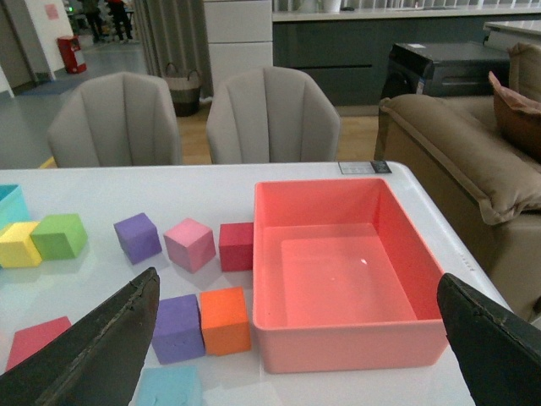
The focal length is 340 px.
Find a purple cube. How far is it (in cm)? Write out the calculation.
Position in the image: (178, 326)
Opposite edges: (170, 298), (181, 360)
Span in pixels = √((181 - 170)² + (360 - 298)²) = 63 px
True span ≈ 8.2 cm
Depth = focal length · true span / span in pixels = 340 · 8.2 / 63 = 44.3 cm
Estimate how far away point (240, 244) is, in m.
0.562
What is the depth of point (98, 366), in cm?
7.0
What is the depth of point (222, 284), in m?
0.567
